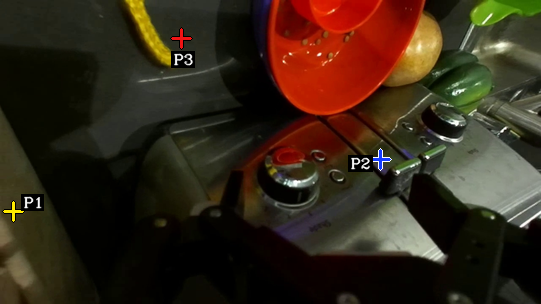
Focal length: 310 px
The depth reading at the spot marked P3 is 19.4 cm.
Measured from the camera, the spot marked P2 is 21.1 cm away.
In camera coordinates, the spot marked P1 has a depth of 12.7 cm.
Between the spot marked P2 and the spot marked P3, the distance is 15.2 cm.
